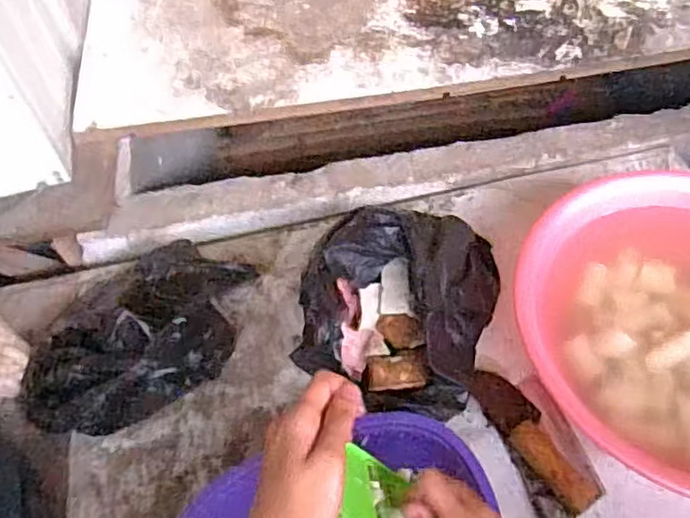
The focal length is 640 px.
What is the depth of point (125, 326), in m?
0.721
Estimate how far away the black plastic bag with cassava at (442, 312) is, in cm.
74.9
